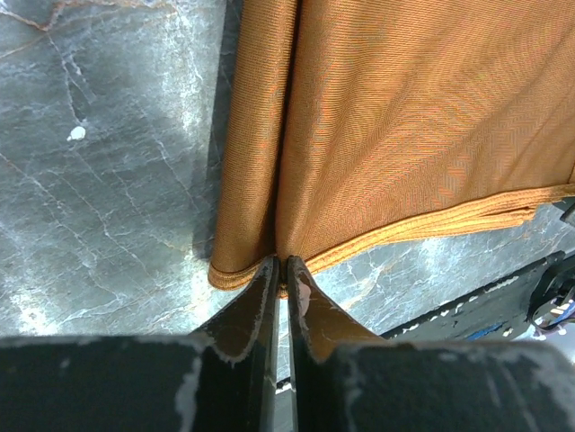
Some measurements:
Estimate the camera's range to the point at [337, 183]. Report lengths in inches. 6.1 in
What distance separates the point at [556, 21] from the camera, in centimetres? 17.9 cm
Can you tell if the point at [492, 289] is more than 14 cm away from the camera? yes
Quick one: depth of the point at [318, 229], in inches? 6.4 in
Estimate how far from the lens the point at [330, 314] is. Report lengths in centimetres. 9.0 cm
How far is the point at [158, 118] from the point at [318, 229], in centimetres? 7.8 cm
